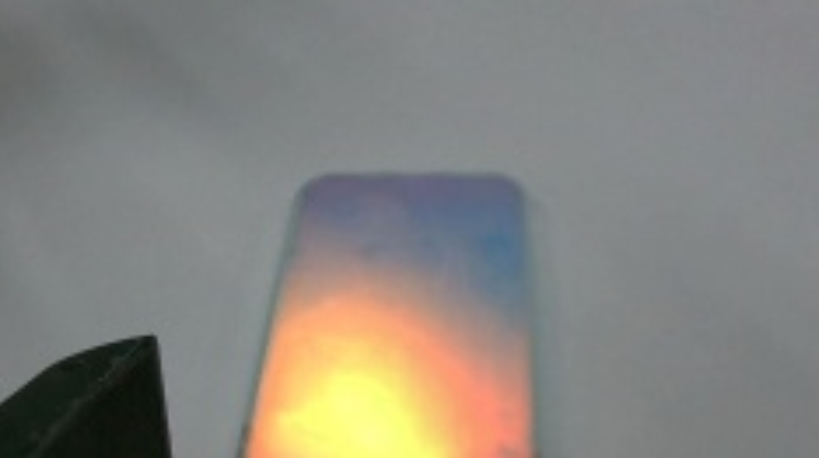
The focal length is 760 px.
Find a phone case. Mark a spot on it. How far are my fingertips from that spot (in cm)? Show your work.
Where the fingertips would meet: at (502, 360), depth ≈ 11.2 cm
Phone case: at (386, 449), depth ≈ 19.9 cm
Ahead = object depth - fingertip depth = 19.9 - 11.2 = 8.7 cm
Right of the fingertips ≈ -2.3 cm
Down from the fingertips ≈ 2.8 cm
Distance = sqrt(ahead^2 + right^2 + down^2) = sqrt(8.7^2 + (-2.3)^2 + 2.8^2) = 9.4 cm
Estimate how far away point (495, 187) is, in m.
0.258
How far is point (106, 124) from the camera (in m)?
0.280
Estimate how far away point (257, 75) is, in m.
0.297
